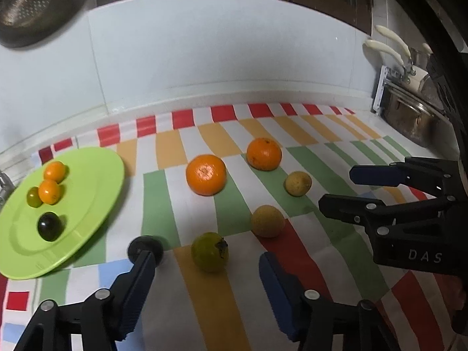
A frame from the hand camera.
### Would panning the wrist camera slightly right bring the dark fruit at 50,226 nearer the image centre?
no

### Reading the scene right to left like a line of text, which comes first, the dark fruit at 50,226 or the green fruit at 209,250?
the green fruit

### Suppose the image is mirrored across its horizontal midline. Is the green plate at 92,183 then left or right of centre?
left

